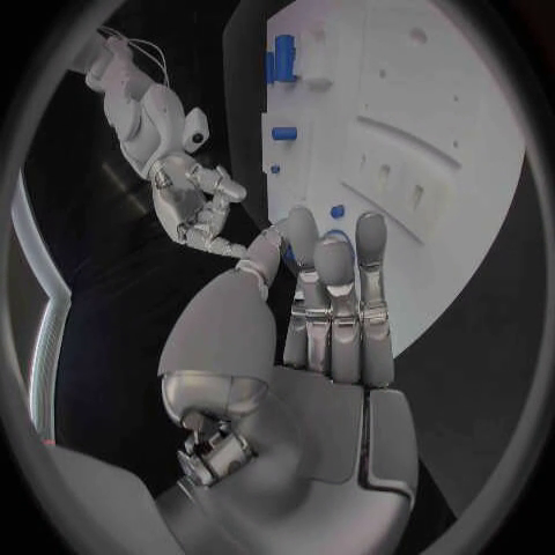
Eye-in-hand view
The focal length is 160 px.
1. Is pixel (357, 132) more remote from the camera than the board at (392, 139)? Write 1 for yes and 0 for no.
1
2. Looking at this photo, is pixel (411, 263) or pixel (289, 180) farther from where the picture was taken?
pixel (289, 180)
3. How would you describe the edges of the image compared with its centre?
Dark and heavily vignetted
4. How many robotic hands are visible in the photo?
Two
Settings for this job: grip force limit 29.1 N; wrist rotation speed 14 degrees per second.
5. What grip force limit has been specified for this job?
The specified grip force limit is 29.1 N.
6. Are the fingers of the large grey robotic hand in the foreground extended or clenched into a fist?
Extended
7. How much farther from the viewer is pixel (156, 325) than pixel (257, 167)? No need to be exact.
roughly 278 millimeters
